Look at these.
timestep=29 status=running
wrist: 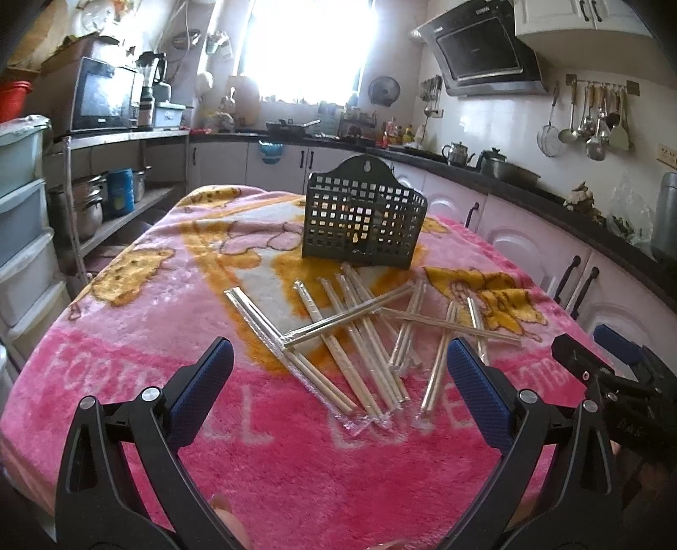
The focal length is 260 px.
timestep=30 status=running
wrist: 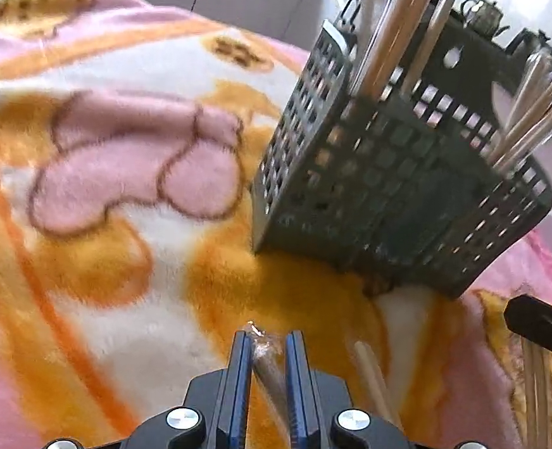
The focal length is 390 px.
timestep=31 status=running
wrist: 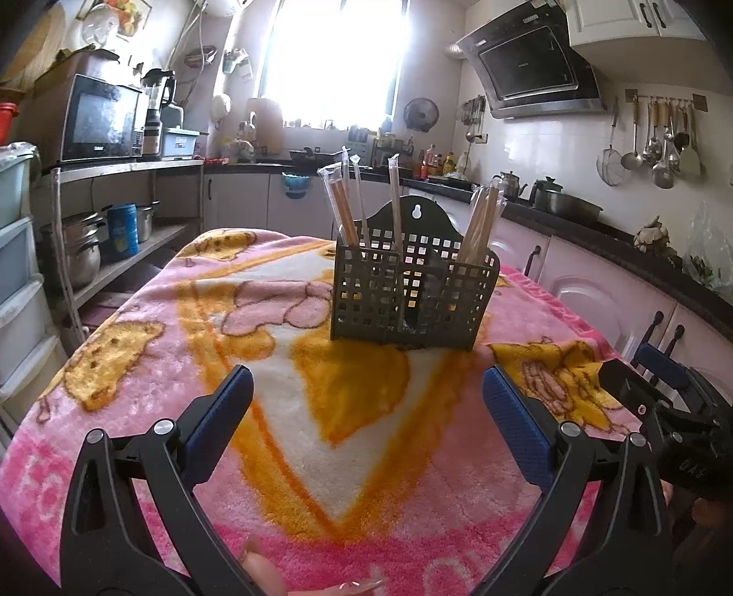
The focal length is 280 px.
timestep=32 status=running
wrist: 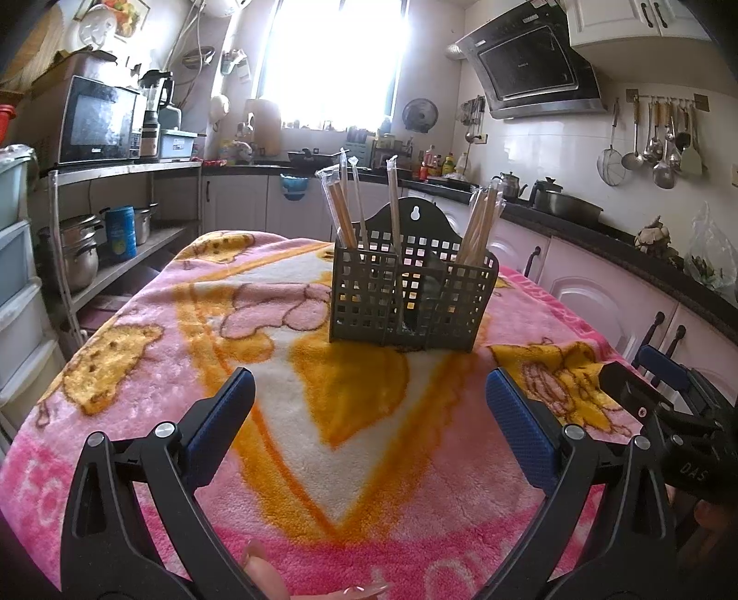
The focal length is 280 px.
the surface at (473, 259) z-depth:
323 millimeters
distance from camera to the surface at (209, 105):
1381 millimeters
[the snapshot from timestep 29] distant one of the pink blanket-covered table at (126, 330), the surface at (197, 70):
the surface at (197, 70)
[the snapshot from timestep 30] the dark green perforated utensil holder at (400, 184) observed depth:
203 millimeters
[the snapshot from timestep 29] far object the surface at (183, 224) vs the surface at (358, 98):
the surface at (358, 98)
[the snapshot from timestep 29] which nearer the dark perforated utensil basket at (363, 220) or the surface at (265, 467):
the surface at (265, 467)
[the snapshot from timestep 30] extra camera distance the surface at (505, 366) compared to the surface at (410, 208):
37 millimeters
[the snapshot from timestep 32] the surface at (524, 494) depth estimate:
149 millimeters
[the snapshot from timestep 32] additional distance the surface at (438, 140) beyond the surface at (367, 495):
1898 millimeters
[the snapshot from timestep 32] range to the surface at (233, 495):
131 millimeters
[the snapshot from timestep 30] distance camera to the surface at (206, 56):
395 millimeters
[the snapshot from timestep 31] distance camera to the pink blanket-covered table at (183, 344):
251 millimeters
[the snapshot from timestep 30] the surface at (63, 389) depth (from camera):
126 millimeters
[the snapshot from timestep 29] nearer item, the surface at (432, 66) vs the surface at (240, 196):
the surface at (240, 196)
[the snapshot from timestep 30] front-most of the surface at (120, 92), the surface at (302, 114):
the surface at (302, 114)
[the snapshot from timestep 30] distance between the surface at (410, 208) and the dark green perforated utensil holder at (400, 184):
21 millimeters
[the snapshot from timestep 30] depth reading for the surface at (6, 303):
137 millimeters
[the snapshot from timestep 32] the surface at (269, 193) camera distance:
1527 millimeters
